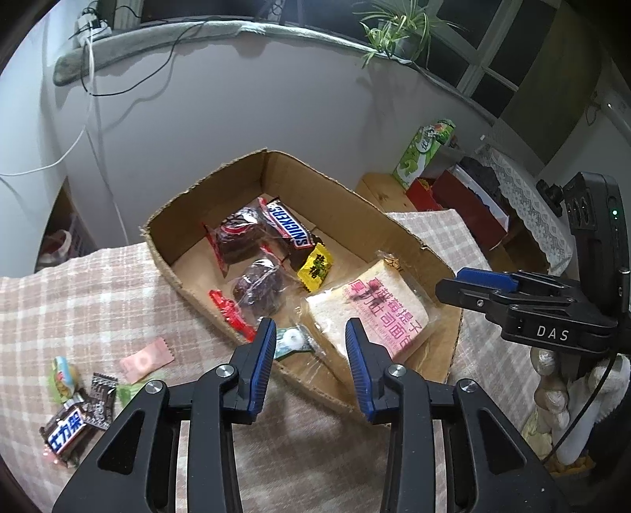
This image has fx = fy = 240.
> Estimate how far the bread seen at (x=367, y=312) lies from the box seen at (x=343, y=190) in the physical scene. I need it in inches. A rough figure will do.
Somewhere around 5 in.
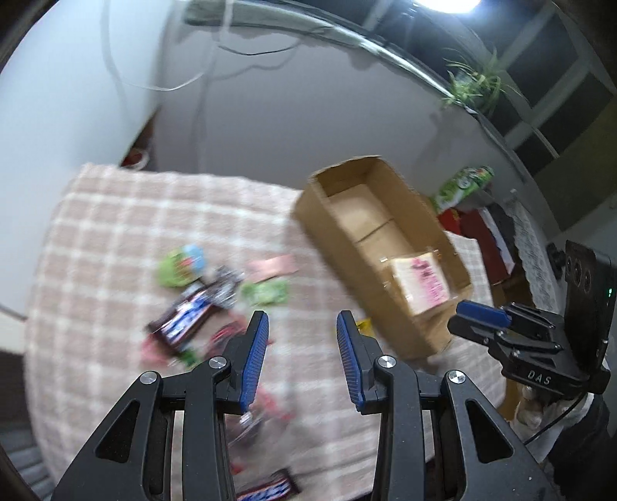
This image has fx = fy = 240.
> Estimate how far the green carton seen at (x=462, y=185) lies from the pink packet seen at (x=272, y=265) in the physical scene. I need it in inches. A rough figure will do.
Somewhere around 37 in.
